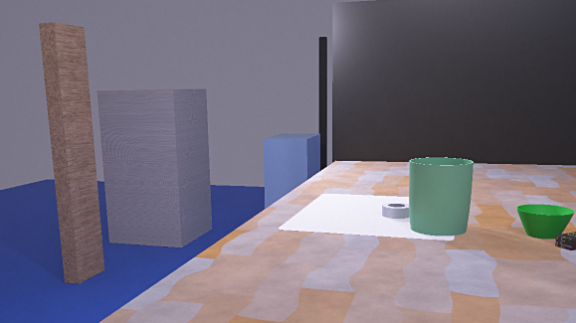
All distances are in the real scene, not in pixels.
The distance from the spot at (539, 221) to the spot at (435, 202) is 0.154 m.
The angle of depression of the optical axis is 7 deg.
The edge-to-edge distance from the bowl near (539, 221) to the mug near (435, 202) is 0.069 m.
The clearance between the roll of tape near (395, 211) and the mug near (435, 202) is 0.041 m.
